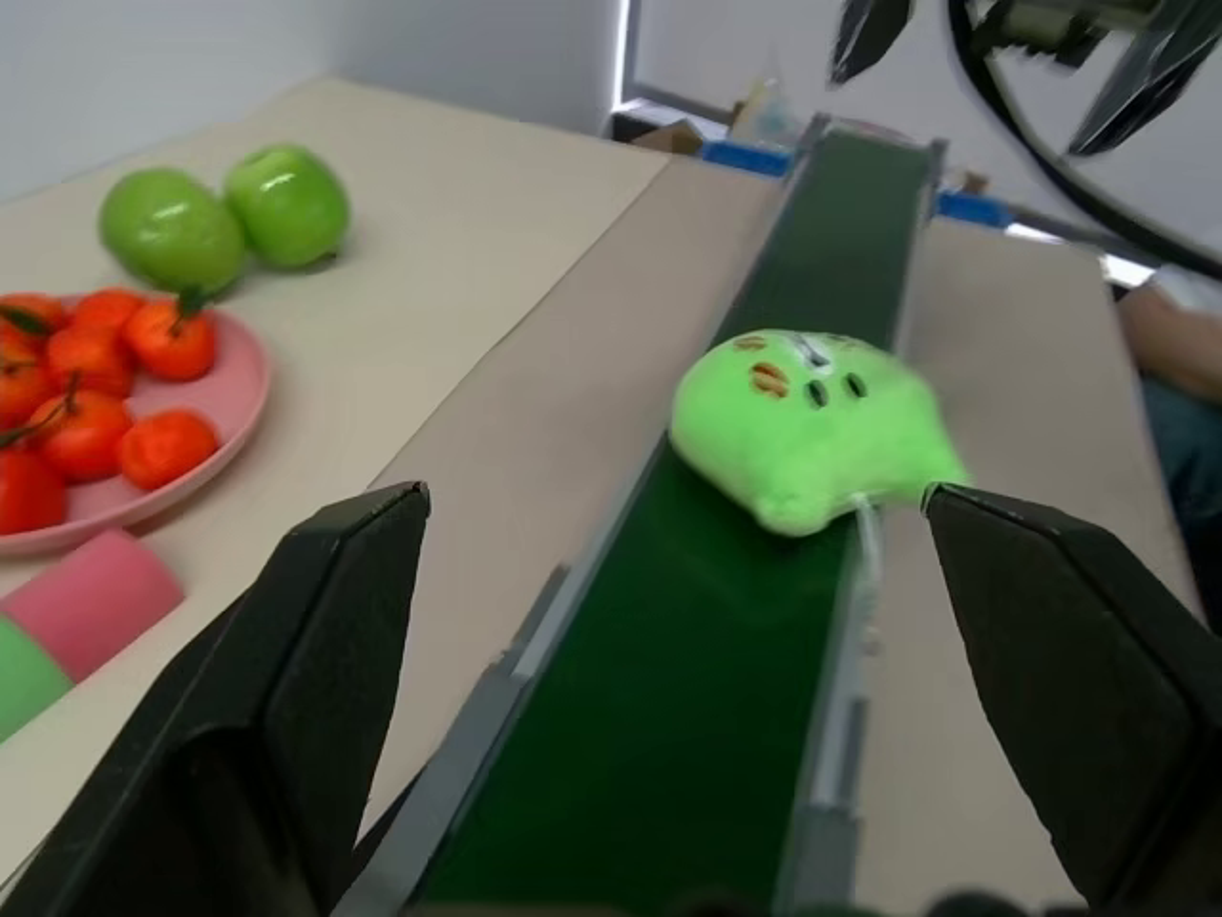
open gripper how much for the toy?

From the image, the width of the toy is estimated at 9.2 cm.

Could you tell me how far apart the belt and the toy really are?

The real-world distance between the belt and the toy is approximately 9.5 cm.

